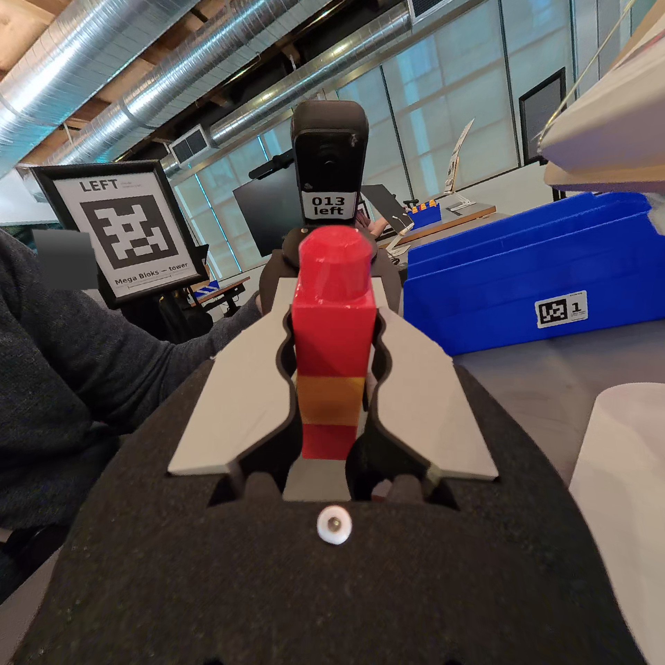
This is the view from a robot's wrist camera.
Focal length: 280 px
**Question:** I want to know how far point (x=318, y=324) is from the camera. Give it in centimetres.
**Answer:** 10.8 cm

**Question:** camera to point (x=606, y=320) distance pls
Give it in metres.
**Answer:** 0.264 m

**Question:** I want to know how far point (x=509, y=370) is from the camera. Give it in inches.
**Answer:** 10.4 in

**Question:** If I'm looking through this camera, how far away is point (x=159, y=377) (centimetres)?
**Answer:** 38.3 cm

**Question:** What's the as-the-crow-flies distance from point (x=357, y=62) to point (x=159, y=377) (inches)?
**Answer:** 194.4 in

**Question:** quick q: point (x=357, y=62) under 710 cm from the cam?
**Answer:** yes

